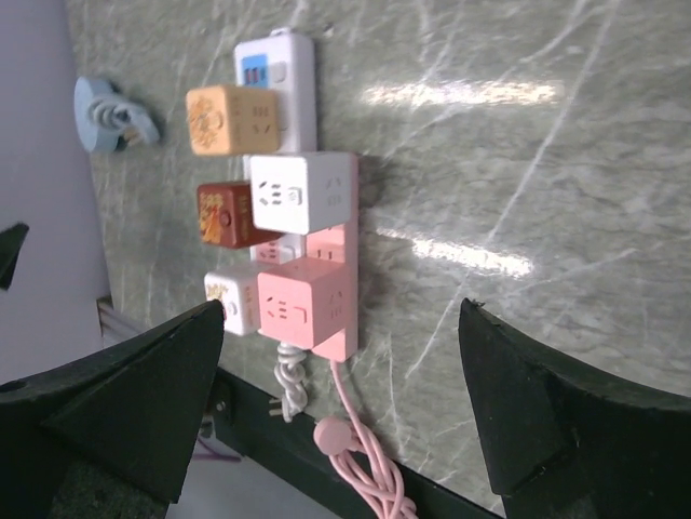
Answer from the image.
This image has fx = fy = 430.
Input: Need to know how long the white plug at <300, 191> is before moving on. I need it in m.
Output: 0.082
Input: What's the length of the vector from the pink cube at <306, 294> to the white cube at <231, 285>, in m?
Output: 0.088
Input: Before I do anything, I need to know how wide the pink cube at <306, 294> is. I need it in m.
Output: 0.081
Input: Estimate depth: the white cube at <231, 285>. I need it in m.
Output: 0.389
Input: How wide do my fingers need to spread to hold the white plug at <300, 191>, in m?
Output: 0.058
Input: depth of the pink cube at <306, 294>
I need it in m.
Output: 0.341
